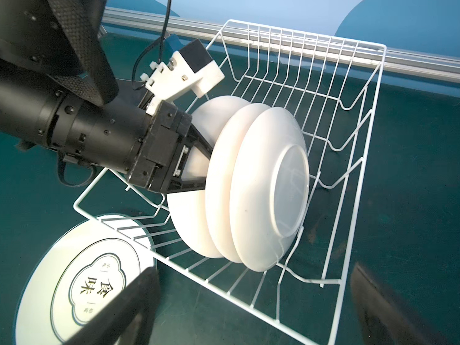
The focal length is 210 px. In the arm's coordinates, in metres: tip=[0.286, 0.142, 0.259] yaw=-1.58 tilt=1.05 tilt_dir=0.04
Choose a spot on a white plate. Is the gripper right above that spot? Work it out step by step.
White plate: pixel (270, 175)
Where the gripper would land: (261, 294)
Offset right in the image ~ 0.017 m
Offset up in the image ~ 0.099 m
Image right, in the arm's axes = (cos(yaw), sin(yaw)) = (cos(-1.58), sin(-1.58)) = (-0.009, -1.000)
Image up, in the arm's axes = (-sin(yaw), cos(yaw)) = (1.000, -0.009)
Move = offset right * image right + offset up * image up = 0.017 * (-0.009, -1.000) + 0.099 * (1.000, -0.009) = (0.099, -0.018) m
Goal = tip + move = (0.286, 0.142) + (0.099, -0.018) = (0.385, 0.124) m
Length of the move = sqrt(0.099**2 + (-0.018)**2) = 0.101 m
Lined up (within 0.02 m)? 0.101 >= 0.02, so no
